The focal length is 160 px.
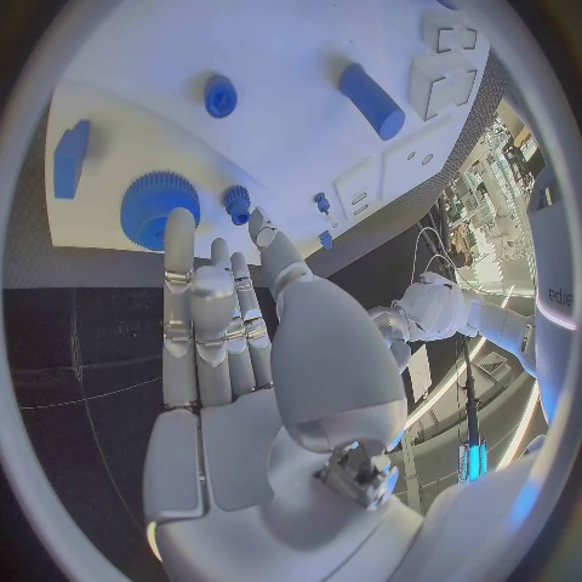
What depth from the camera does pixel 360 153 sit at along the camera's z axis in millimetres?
134

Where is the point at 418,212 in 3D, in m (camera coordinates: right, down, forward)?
(0.456, -0.210, 0.426)

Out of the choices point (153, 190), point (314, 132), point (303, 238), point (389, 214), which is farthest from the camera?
point (389, 214)

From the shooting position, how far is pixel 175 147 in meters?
0.07

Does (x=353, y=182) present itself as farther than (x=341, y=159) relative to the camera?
Yes

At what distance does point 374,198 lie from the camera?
221 mm

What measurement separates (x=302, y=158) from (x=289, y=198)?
46mm

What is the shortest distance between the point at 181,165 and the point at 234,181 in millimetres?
44

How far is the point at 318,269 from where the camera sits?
0.54 meters

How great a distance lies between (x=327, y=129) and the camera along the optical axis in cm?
10.0

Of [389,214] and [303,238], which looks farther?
[389,214]

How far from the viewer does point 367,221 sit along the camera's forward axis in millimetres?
334

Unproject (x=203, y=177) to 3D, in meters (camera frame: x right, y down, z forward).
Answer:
(-0.060, -0.065, 0.099)

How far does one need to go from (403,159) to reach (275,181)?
0.17 meters

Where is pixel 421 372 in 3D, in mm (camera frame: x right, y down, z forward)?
(1019, 505, 914)

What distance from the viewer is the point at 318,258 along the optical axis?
1.423 feet

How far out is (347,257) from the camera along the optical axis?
562mm

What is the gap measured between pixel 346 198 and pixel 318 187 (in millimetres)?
52

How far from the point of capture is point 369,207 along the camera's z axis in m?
0.25

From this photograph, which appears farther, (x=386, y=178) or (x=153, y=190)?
(x=386, y=178)

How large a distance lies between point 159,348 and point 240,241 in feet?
2.17

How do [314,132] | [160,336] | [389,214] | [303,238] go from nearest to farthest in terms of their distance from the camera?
1. [314,132]
2. [303,238]
3. [389,214]
4. [160,336]
